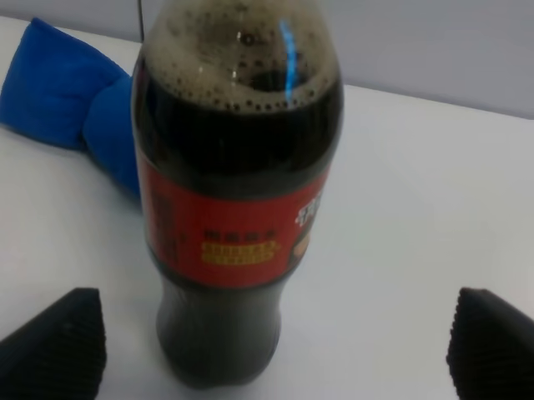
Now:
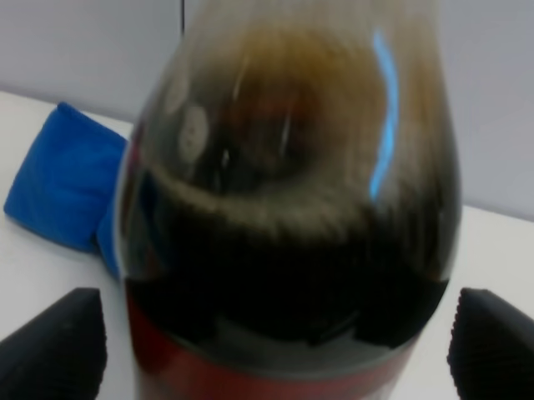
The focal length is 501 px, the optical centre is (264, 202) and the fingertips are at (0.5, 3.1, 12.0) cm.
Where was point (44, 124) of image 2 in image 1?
[22, 38]
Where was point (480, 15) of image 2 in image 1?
out of view
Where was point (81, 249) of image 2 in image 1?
[68, 147]
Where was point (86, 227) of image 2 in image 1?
[71, 127]
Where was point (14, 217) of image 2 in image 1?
[5, 123]
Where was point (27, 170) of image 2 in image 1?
[13, 79]
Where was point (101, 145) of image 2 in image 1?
[75, 55]
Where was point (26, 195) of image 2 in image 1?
[15, 102]
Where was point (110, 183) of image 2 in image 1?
[88, 88]
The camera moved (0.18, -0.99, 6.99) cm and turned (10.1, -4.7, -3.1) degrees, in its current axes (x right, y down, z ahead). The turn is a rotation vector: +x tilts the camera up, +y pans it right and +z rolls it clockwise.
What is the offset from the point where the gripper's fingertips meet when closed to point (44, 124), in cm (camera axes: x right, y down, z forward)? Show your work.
In image 1: (22, 38)
Lens distortion: small
Corrected for the turn = (22, 38) rotated by (-10.1, 4.7, 3.1) degrees = (86, 124)
Parallax in x = 86 - 44 = 42 px
Pixels from centre = 86 - 264 = -178 px
Depth = (focal length × move right - pixels from centre × move ahead) / parallax = (501 × 0.18 - (-178) × 6.99) / 42 = (90.18 - (-1244.22)) / 42 = 1334.4 / 42 = 31.8 cm
Right of the camera ≈ -13.7 cm
Down from the camera ≈ -4.9 cm
Offset = (right, down, depth) - fingertips = (-13.7, -4.9, 31.8) - (0.5, 3.1, 12.0) = (-14.2, -8.0, 19.8) cm
Between the fingers? no
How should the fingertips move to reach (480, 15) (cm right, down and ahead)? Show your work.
In image 1: out of view, so can't triangulate
Depth ≈ 29.6 cm
Right of the camera ≈ 12.6 cm
Down from the camera ≈ -10.9 cm
Offset = (right, down, depth) - fingertips = (12.6, -10.9, 29.6) - (0.5, 3.1, 12.0) = (12.1, -14.0, 17.6) cm
Between the fingers? no
